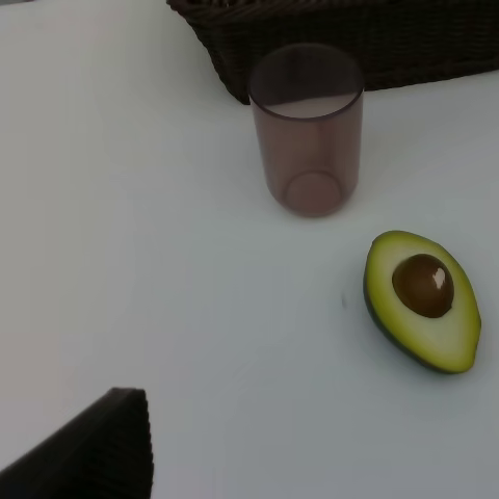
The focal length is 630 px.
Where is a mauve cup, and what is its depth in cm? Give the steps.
Position in the image: (308, 85)
Edges: (306, 44), (306, 215)
Apparent size = 215 − 44 = 171 px
True size ≈ 11.4 cm
Depth = focal length × true size ÷ apparent size = 630 × 11.4 ÷ 171 = 42.0 cm
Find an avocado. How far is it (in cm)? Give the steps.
Position in the image: (419, 291)
Edges: (371, 248), (475, 352)
Apparent size = √((475 − 371)² + (352 − 248)²) = 147 px
True size ≈ 8.6 cm
Depth = focal length × true size ÷ apparent size = 630 × 8.6 ÷ 147 = 36.9 cm
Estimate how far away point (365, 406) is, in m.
0.368
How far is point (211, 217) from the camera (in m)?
0.446
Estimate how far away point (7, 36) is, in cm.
55.6
